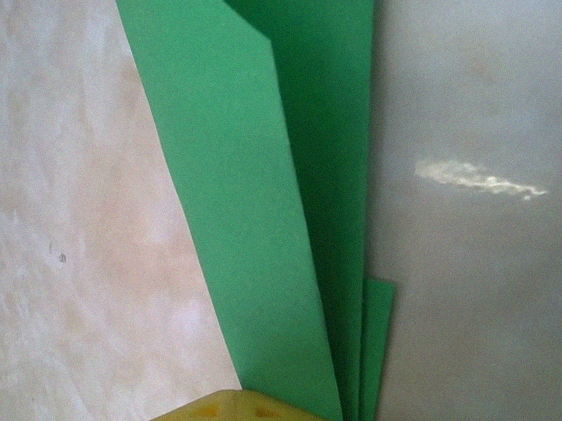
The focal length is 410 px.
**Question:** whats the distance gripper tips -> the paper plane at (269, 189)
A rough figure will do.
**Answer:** approx. 5 centimeters

